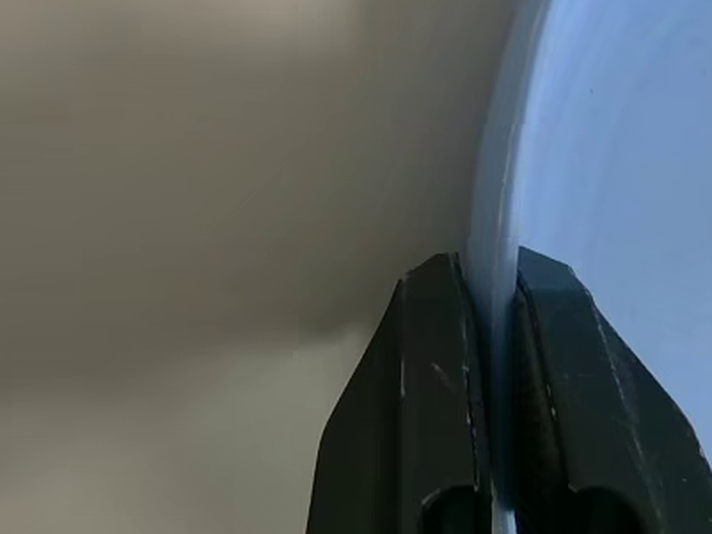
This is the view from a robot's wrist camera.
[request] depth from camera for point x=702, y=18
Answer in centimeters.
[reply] 11.0 centimeters
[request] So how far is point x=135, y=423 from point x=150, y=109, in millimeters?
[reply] 41 millimeters
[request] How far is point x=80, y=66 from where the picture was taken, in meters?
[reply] 0.084 meters
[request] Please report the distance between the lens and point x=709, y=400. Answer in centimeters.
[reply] 13.3 centimeters
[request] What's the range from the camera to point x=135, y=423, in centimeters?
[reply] 9.6 centimeters
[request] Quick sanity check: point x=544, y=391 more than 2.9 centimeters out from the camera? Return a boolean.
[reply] True
